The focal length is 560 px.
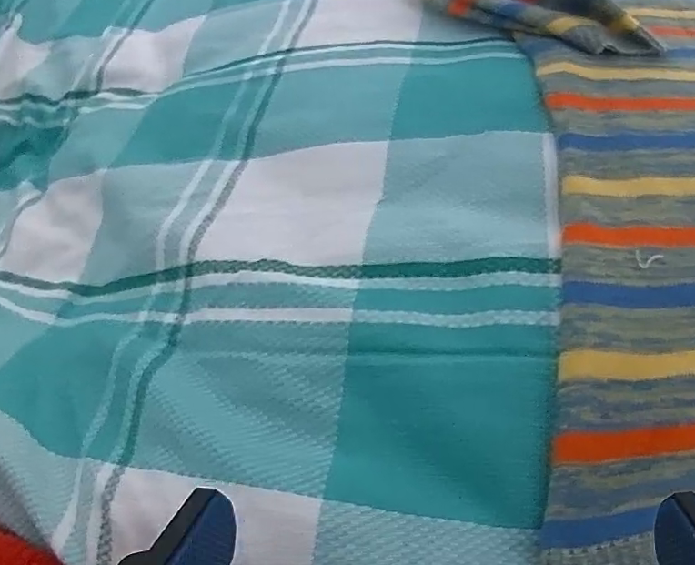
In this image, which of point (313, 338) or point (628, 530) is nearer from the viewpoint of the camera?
point (628, 530)

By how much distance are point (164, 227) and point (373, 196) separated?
0.11m

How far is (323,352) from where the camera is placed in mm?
208

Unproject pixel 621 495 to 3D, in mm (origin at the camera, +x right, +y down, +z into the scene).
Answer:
(83, 65, 148)

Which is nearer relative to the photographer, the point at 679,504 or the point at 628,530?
the point at 679,504

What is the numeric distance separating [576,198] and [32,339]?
266 millimetres

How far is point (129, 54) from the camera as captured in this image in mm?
408

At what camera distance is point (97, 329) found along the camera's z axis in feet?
0.82

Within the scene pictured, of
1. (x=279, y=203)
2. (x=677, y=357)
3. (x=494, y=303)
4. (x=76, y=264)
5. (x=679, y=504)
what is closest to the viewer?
(x=679, y=504)

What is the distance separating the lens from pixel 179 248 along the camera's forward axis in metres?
0.26

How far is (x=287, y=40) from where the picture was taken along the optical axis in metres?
0.35

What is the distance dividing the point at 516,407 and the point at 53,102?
42.0cm

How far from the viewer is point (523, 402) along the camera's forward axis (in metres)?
0.18

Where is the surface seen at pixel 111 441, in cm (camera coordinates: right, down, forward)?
(-9.3, 5.8, 19.9)

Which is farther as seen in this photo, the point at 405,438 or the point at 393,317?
the point at 393,317

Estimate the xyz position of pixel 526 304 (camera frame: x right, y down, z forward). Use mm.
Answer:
(64, 7, 196)

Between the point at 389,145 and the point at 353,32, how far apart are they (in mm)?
121

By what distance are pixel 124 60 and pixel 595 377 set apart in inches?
16.18

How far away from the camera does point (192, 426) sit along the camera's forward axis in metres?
0.20

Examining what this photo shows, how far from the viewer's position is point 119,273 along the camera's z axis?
0.893 feet

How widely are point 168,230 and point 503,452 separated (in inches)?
7.59

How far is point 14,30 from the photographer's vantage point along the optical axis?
1.401ft

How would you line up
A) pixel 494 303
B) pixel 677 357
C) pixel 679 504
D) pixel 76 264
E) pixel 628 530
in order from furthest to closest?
pixel 76 264 > pixel 494 303 > pixel 677 357 > pixel 628 530 > pixel 679 504
